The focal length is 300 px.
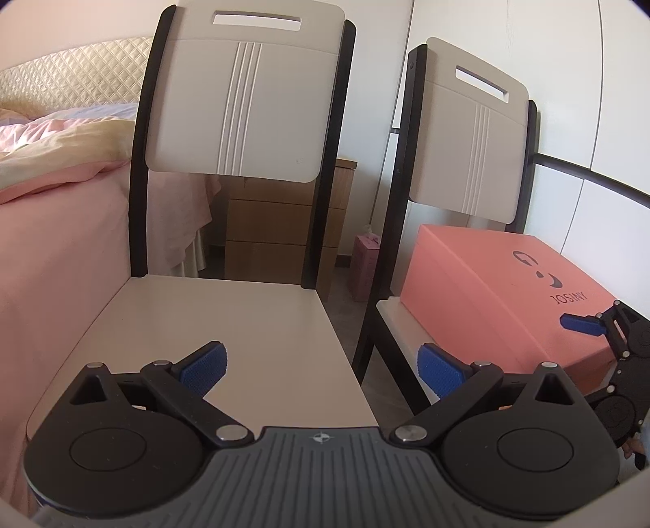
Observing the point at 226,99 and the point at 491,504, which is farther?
the point at 226,99

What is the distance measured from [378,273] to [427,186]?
0.183 meters

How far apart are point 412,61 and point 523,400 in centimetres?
55.2

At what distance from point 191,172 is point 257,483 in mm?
474

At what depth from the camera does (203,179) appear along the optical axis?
91.8 centimetres

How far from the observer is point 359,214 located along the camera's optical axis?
4.798ft

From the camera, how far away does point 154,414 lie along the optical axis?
61mm

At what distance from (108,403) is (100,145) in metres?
0.471

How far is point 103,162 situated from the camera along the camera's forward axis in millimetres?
371

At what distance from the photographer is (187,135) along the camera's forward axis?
0.409 m

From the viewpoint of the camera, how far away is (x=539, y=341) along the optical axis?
0.249 metres

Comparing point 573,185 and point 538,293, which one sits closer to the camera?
point 538,293

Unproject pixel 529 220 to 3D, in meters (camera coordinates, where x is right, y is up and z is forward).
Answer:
(0.471, 0.116, 0.560)

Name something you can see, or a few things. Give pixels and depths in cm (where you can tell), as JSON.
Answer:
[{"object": "white wall", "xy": [589, 102]}, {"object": "small pink carton", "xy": [366, 264], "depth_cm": 123.6}, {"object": "salmon-pink box", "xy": [508, 297], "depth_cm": 31.2}]

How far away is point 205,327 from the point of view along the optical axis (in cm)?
37.8

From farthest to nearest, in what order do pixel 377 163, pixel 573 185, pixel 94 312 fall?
pixel 377 163 → pixel 573 185 → pixel 94 312

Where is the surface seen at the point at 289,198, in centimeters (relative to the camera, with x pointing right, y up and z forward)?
(-9.8, 23.4, 94.6)

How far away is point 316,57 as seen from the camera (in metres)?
0.399
